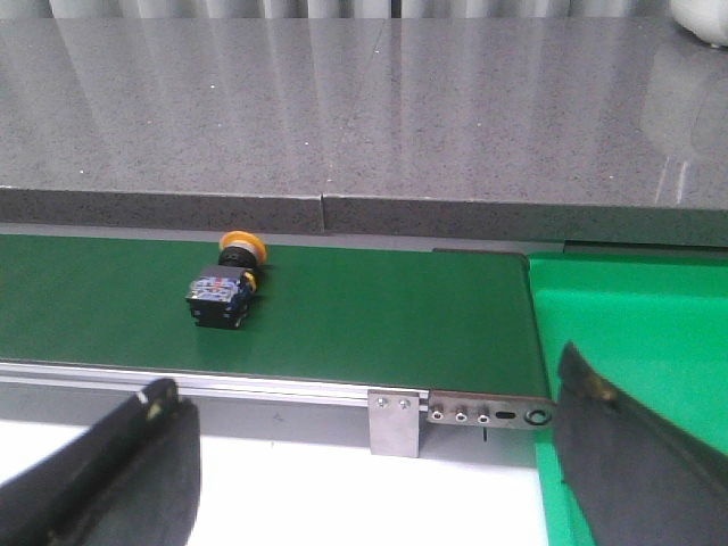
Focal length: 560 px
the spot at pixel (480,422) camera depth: 35.7cm.
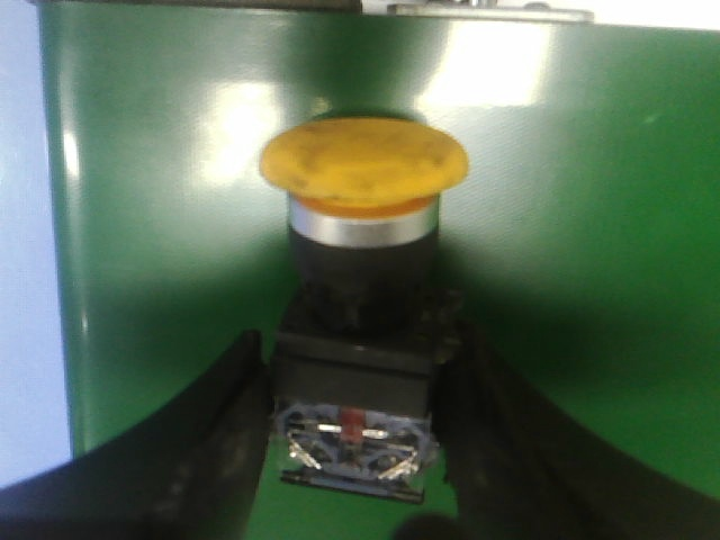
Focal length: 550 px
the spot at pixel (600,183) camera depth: 12.9cm.
